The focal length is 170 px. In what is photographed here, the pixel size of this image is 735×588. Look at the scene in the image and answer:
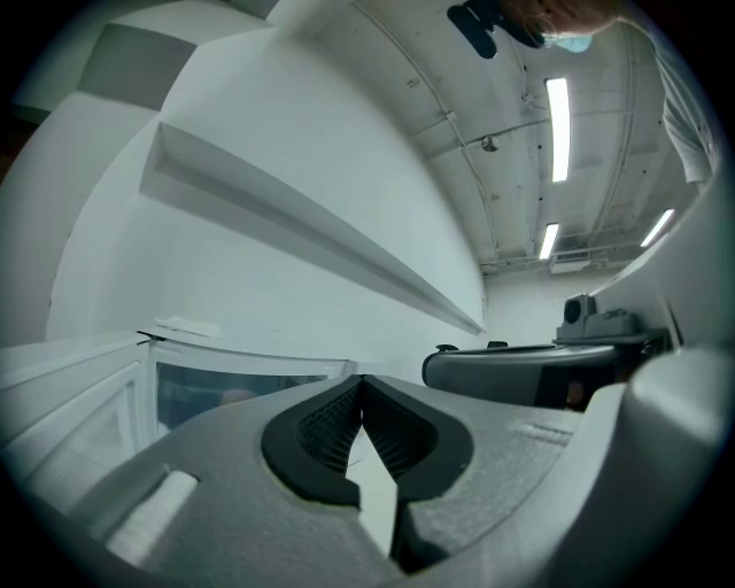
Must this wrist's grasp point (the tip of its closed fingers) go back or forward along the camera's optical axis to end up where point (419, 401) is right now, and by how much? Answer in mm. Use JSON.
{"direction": "back", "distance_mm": 37}

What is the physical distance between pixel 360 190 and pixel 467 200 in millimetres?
2311

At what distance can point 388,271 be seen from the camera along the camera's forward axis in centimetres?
108.9

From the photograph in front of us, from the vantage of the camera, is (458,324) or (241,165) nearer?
(241,165)

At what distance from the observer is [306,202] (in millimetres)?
553

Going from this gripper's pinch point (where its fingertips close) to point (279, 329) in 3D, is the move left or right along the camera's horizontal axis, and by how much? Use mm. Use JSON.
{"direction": "left", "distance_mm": 317}

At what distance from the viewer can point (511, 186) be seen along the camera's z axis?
6.163ft

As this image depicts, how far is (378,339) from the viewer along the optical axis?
969 mm

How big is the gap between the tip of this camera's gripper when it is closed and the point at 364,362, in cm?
25.2

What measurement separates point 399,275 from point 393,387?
1.065 meters

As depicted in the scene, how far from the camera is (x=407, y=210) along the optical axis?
3.495 feet

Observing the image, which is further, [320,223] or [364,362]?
[320,223]

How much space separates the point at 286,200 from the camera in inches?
21.41

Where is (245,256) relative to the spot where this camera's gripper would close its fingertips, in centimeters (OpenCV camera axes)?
(-41.4, -17.0, 39.9)

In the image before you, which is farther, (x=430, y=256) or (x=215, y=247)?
(x=430, y=256)

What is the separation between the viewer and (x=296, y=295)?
0.641 metres

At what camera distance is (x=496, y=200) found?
2191mm

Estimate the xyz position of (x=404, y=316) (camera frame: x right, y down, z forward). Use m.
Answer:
(0.279, 0.180, 1.211)

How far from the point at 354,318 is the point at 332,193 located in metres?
0.573

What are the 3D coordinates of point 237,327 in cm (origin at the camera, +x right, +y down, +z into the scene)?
(-40.9, 11.7, 47.0)

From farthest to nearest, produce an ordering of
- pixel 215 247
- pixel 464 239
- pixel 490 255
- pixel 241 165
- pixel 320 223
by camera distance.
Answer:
pixel 490 255 > pixel 464 239 > pixel 320 223 > pixel 215 247 > pixel 241 165

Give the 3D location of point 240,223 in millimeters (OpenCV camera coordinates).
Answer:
(-432, -235, 498)

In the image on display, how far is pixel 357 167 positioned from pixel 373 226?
12.53 inches

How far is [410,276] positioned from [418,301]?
0.361 m

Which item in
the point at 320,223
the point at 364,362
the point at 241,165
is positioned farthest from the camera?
the point at 320,223

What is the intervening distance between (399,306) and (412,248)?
0.393m

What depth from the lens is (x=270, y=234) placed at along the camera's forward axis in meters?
0.579
